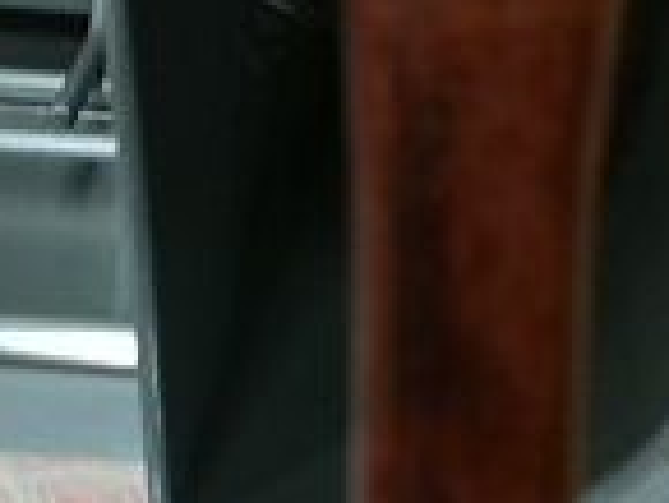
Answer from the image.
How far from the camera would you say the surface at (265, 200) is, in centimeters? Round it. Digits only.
17
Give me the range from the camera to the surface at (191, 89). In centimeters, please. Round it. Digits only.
13
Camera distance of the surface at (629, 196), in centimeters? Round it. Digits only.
15
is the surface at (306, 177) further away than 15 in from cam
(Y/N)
N
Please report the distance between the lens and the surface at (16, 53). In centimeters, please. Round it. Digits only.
23
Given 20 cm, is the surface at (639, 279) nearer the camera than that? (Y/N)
Y
